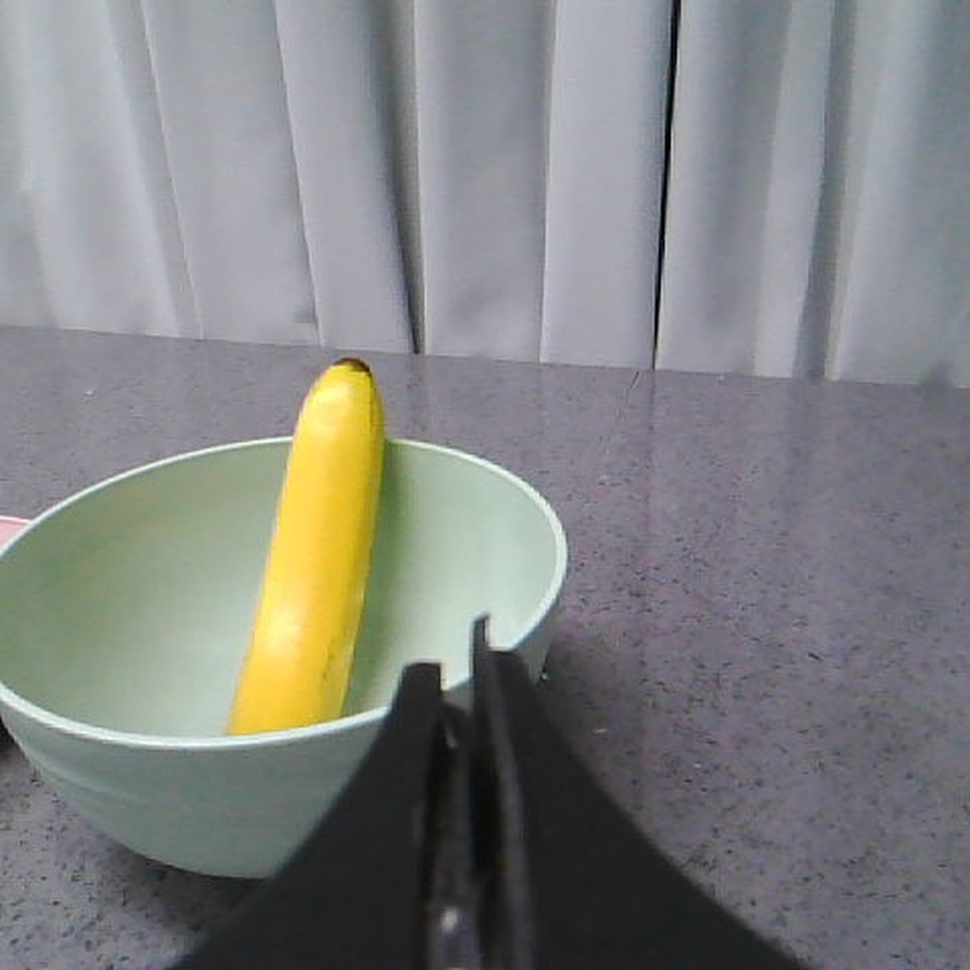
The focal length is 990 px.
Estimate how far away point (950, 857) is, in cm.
33.4
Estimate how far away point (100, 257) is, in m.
0.90
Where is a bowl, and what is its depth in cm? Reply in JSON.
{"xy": [112, 587], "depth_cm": 39.6}
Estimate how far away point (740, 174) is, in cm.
70.3
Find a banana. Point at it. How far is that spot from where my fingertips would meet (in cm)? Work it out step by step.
Where the fingertips would meet: at (472, 734), depth ≈ 11.7 cm
Banana: at (316, 568), depth ≈ 37.6 cm
Ahead = object depth - fingertip depth = 37.6 - 11.7 = 25.9 cm
Right of the fingertips ≈ -5.2 cm
Down from the fingertips ≈ 0.9 cm
Straight-line distance = sqrt(ahead^2 + right^2 + down^2) = sqrt(25.9^2 + (-5.2)^2 + 0.9^2) = 26.4 cm
